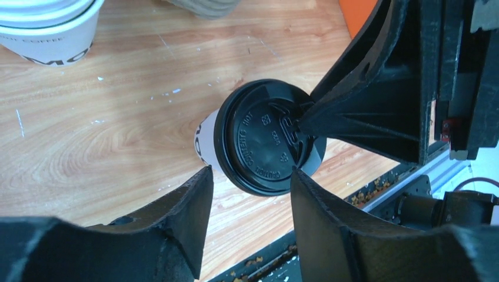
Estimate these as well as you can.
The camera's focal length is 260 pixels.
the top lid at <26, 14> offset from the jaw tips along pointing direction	4.0 cm
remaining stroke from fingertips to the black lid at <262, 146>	3.1 cm
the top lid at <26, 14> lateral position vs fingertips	10.4 cm to the left
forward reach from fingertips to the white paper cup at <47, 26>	5.0 cm
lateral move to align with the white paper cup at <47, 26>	10.8 cm to the left
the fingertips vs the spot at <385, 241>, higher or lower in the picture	higher
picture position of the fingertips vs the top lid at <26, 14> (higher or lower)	lower
